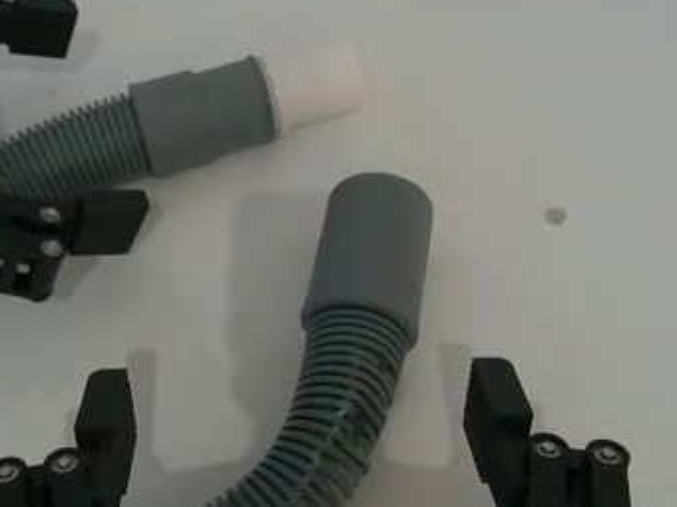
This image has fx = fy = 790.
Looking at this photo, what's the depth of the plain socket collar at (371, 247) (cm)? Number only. 16.8
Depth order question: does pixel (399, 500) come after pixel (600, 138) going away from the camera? no
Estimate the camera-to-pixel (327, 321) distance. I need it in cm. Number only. 16.1
